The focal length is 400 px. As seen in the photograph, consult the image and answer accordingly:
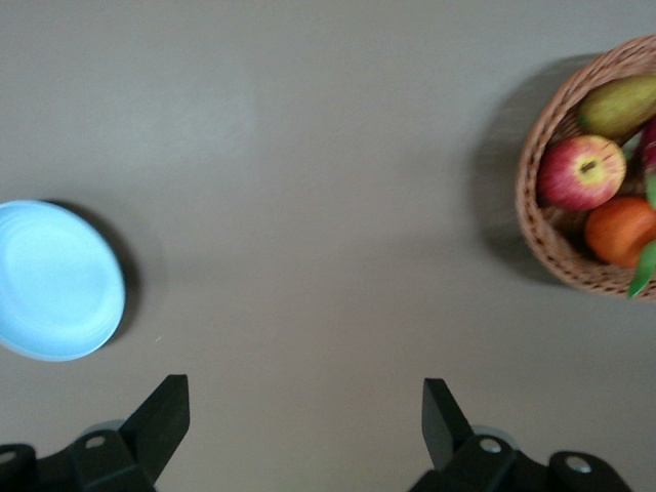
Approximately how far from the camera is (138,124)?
436 mm

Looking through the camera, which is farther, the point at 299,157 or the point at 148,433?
the point at 299,157

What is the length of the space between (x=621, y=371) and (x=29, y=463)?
0.590 meters

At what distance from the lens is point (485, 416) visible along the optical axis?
1.677 ft

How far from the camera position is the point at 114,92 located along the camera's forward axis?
428 millimetres

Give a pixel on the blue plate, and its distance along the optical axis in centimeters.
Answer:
[56, 279], 48.3 centimeters

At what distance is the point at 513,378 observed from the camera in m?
0.496

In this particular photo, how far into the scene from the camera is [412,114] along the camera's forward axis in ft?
1.380

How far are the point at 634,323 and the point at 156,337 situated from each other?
58.6cm

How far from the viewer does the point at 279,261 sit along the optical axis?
47.0 cm

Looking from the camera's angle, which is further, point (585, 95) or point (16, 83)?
point (16, 83)

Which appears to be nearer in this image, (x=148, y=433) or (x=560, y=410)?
(x=148, y=433)

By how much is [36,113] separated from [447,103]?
450 mm

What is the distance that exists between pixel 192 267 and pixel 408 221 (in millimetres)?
261

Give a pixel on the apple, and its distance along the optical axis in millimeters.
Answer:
(580, 172), 361 millimeters

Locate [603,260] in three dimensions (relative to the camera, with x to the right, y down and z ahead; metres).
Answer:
(0.280, 0.011, 0.406)

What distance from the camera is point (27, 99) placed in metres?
0.434

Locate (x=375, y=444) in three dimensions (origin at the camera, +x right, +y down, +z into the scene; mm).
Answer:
(60, 260, 530)

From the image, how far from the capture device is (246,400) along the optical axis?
0.522 meters
